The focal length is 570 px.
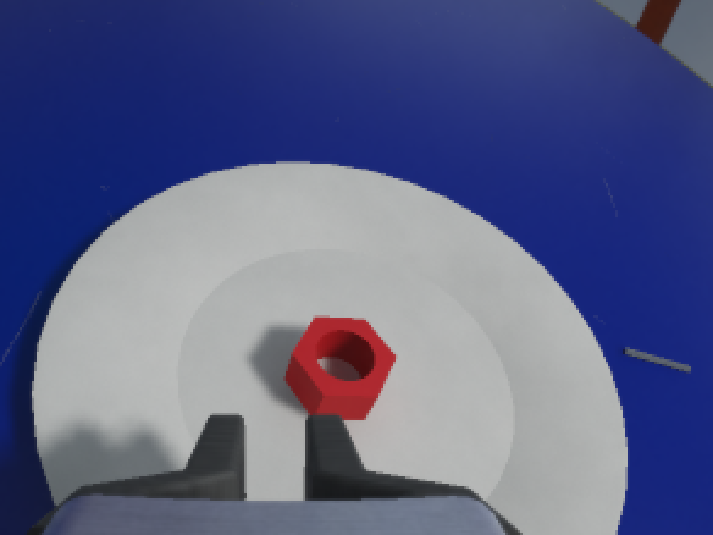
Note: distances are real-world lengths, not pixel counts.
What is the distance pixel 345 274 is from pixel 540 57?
1.309ft

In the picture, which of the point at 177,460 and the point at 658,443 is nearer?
the point at 177,460

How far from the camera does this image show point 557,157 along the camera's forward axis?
378mm

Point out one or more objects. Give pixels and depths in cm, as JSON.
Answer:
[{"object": "plate", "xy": [247, 294], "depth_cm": 22.0}, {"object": "nut", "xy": [345, 348], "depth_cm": 20.5}]

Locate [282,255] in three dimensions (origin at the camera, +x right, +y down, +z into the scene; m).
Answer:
(-0.031, -0.005, 0.239)

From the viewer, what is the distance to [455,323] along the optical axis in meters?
0.238

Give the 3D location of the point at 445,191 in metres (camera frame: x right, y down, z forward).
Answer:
(0.049, -0.042, 0.310)

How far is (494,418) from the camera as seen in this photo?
210 mm

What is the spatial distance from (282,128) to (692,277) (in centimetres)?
27.3

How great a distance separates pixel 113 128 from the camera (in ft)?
0.921

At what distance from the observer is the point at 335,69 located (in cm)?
38.2

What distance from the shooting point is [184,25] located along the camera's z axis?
15.22 inches

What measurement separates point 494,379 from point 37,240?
0.200 meters

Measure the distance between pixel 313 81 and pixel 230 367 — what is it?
23.0cm

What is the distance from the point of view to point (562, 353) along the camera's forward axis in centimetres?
23.3

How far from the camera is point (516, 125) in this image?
0.393 m
